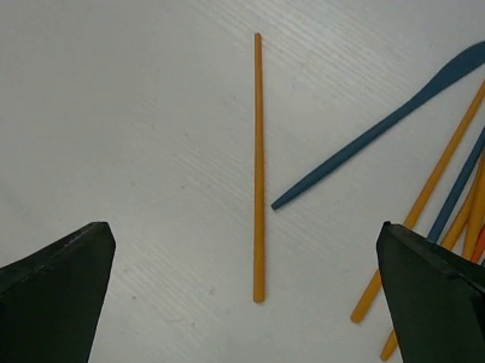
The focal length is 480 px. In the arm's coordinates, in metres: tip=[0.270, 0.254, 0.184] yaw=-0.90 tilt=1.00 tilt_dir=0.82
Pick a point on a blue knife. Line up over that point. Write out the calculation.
Blue knife: pixel (386, 123)
Where the gripper would land: (308, 229)
Error right in the image ≈ 0.054 m
Error up in the image ≈ 0.068 m
Image right, in the arm's axes = (cos(yaw), sin(yaw)) = (cos(-0.90), sin(-0.90)) = (0.622, -0.783)
Image up, in the arm's axes = (-sin(yaw), cos(yaw)) = (0.783, 0.622)
Move = error right × image right + error up × image up = 0.054 × (0.622, -0.783) + 0.068 × (0.783, 0.622) = (0.087, 0.000) m
Target = tip + move = (0.270, 0.254) + (0.087, 0.000) = (0.357, 0.254) m
Distance to move = √(0.087² + 0.000²) = 0.087 m
Already lined up (within 0.02 m)? 0.087 ≥ 0.02, so no
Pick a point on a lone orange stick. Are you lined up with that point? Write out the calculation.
Lone orange stick: pixel (257, 170)
Where the gripper would land: (308, 229)
Error right in the image ≈ -0.033 m
Error up in the image ≈ 0.040 m
Image right, in the arm's axes = (cos(yaw), sin(yaw)) = (cos(-0.90), sin(-0.90)) = (0.622, -0.783)
Image up, in the arm's axes = (-sin(yaw), cos(yaw)) = (0.783, 0.622)
Move = error right × image right + error up × image up = -0.033 × (0.622, -0.783) + 0.040 × (0.783, 0.622) = (0.011, 0.051) m
Target = tip + move = (0.270, 0.254) + (0.011, 0.051) = (0.281, 0.305) m
Distance to move = √(0.011² + 0.051²) = 0.052 m
Lined up (within 0.02 m)? 0.052 ≥ 0.02, so no
